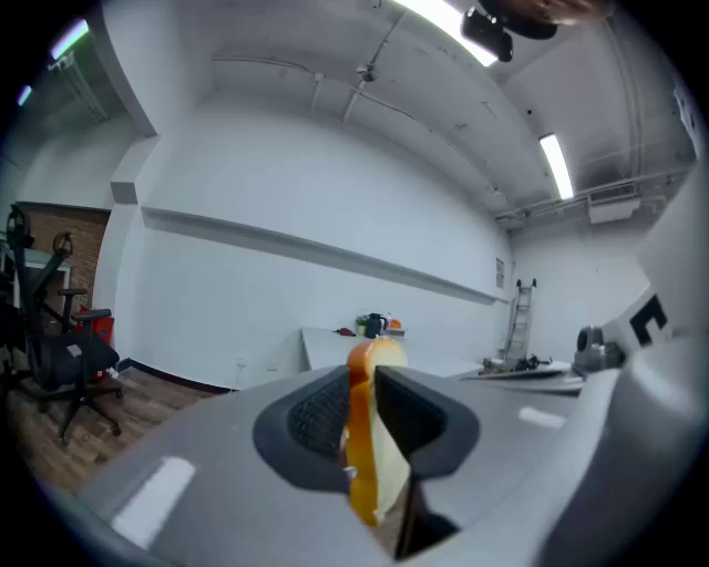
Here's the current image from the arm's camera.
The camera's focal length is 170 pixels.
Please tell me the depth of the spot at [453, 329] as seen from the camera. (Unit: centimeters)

Approximately 206.7 cm.

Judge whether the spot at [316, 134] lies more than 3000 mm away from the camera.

No.

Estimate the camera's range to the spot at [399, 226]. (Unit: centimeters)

Approximately 160.7 cm.

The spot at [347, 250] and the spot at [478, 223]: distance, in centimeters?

Approximately 235.4 cm.

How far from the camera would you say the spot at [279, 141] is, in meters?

Approximately 1.152 m.

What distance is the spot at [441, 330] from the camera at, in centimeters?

Approximately 196.6 cm.

